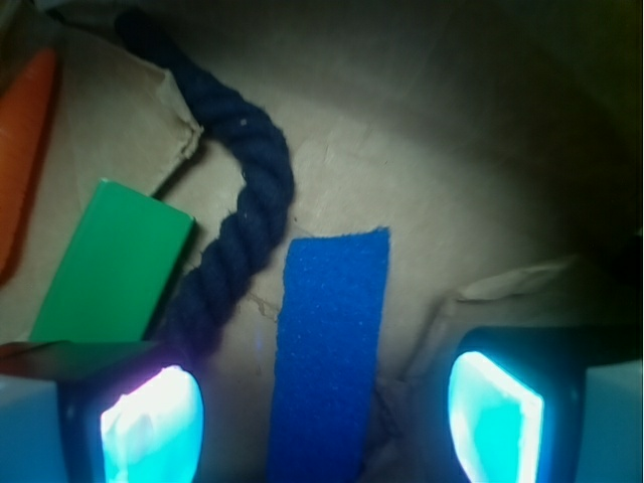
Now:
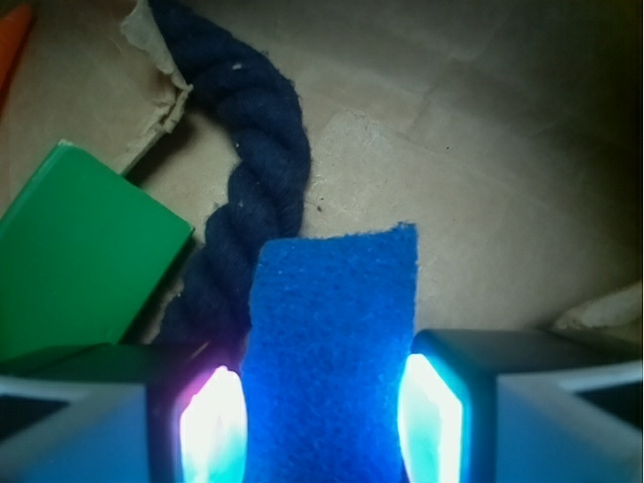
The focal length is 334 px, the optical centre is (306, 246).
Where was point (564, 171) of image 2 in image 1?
[475, 178]
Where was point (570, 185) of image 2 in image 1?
[479, 188]
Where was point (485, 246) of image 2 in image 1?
[408, 234]
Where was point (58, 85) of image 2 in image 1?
[108, 120]
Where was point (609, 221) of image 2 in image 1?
[512, 215]
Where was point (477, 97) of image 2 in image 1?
[409, 123]
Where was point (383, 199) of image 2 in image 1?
[336, 202]
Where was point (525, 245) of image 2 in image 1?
[439, 233]
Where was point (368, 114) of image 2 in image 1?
[328, 139]
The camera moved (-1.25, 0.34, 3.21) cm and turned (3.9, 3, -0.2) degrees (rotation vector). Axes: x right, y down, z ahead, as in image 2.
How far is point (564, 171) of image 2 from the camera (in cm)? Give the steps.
Match in image 1: (475, 178)
Lens distortion: too large to triangulate
Depth ≈ 7.3 cm
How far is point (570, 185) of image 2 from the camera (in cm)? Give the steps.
Match in image 1: (479, 188)
Lens distortion: too large to triangulate
Depth ≈ 7.2 cm
